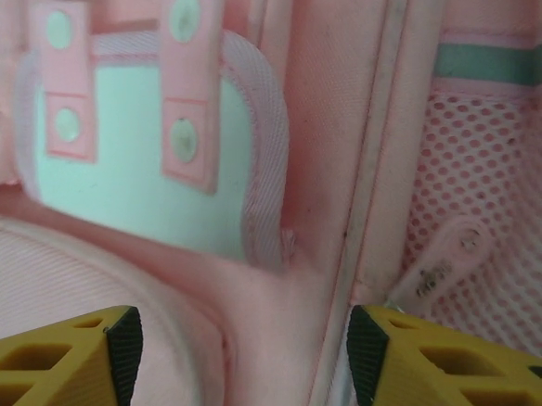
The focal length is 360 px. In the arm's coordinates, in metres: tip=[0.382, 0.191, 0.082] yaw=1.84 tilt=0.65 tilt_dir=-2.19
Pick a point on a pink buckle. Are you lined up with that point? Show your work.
Pink buckle: at (192, 3)
Going straight down, the gripper lands at: (277, 310)
Gap right in the image ≈ -0.013 m
Gap up in the image ≈ 0.087 m
Image right, in the arm's axes = (cos(yaw), sin(yaw)) = (cos(1.84), sin(1.84)) = (-0.266, 0.964)
Image up, in the arm's axes = (-sin(yaw), cos(yaw)) = (-0.964, -0.266)
Move = gap right × image right + gap up × image up = -0.013 × (-0.266, 0.964) + 0.087 × (-0.964, -0.266) = (-0.080, -0.036) m
Goal = tip + move = (0.382, 0.191) + (-0.080, -0.036) = (0.302, 0.155) m
Length of the move = √((-0.080)² + (-0.036)²) = 0.088 m
Lined up (within 0.02 m)? 0.088 ≥ 0.02, so no
